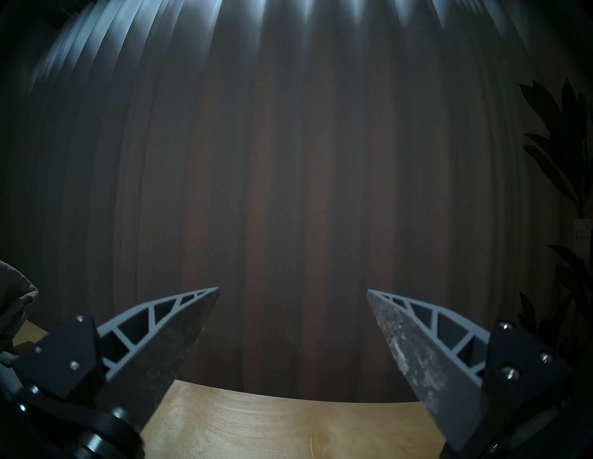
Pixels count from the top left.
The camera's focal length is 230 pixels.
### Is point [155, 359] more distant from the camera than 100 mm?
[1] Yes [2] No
[2] No

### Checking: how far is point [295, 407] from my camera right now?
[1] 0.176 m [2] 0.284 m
[2] 0.284 m

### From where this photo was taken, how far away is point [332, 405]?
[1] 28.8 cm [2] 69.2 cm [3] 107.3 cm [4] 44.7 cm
[1] 28.8 cm

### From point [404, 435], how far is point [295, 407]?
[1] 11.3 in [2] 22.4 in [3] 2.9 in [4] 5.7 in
[4] 5.7 in

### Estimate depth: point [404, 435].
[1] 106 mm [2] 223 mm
[2] 223 mm

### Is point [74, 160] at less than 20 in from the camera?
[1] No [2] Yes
[1] No

